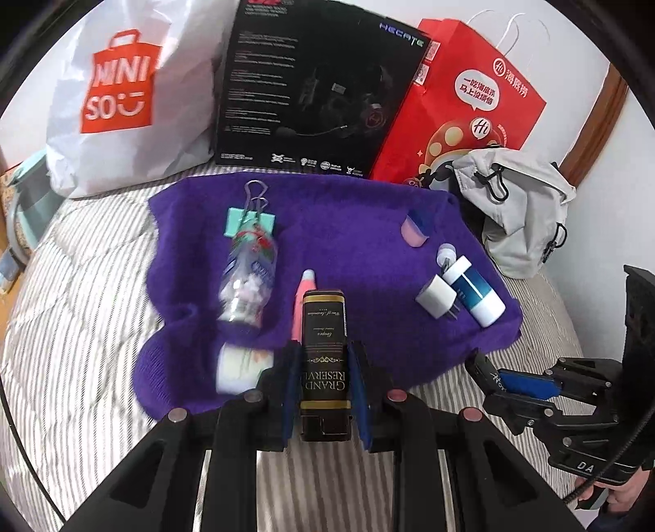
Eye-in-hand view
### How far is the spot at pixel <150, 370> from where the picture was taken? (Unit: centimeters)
10.4 centimeters

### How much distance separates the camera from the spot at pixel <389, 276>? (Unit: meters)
0.236 meters

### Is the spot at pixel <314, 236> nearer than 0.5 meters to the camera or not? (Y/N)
Y

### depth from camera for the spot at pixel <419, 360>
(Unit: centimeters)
19.2 centimeters

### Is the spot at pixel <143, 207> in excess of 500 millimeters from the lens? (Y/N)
N

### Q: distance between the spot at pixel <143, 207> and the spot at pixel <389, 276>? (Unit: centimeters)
27.0 centimeters

